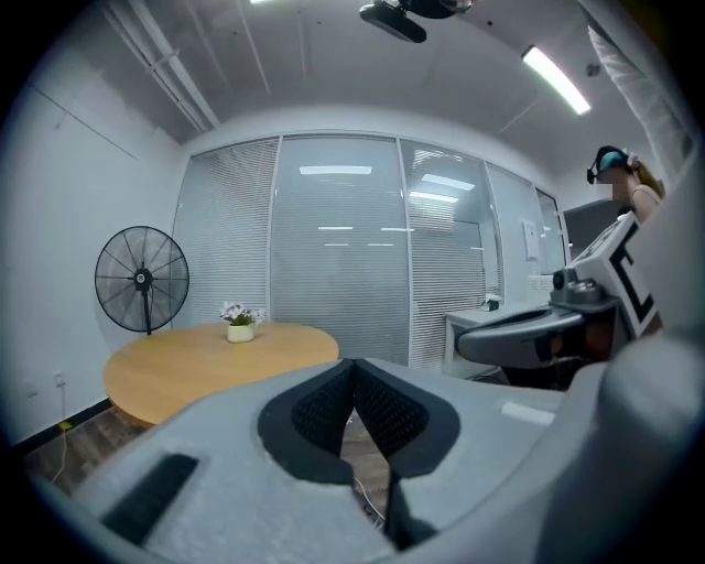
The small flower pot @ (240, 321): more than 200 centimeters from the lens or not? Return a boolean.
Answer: False
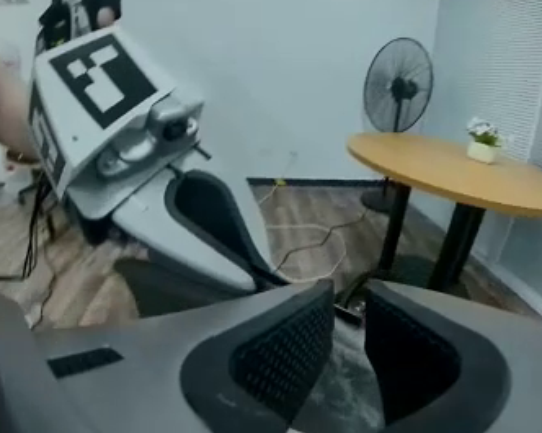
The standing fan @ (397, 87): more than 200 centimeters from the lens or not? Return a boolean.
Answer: False
